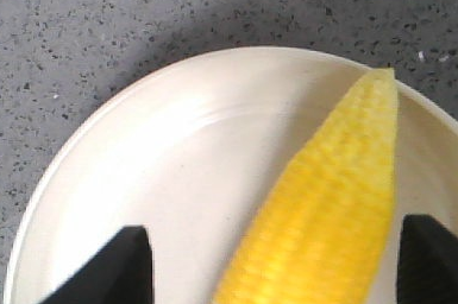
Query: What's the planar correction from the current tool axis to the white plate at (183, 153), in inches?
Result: left 1.4 inches and down 1.1 inches
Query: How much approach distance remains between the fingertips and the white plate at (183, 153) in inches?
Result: 4.1 inches
